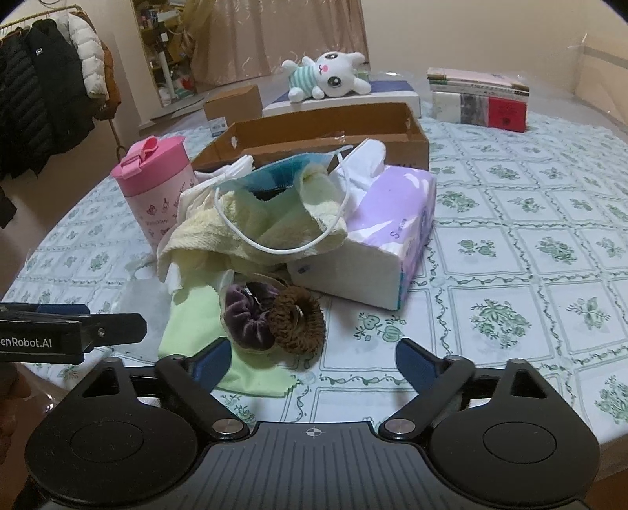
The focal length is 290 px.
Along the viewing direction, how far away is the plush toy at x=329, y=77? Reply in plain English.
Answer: That's 53.8 centimetres.
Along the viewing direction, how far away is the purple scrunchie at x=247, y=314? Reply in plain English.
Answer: That's 20.4 centimetres.
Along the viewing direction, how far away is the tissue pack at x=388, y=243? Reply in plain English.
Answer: That's 18.7 centimetres.
